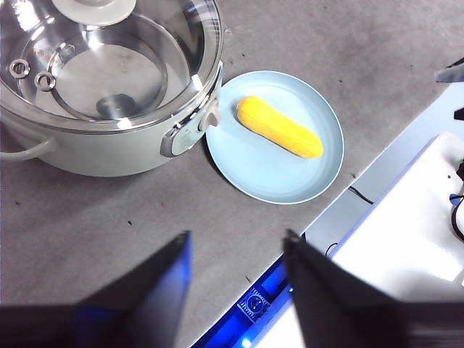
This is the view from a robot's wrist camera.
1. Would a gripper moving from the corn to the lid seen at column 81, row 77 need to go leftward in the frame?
Yes.
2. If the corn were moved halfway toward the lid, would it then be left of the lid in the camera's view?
No.
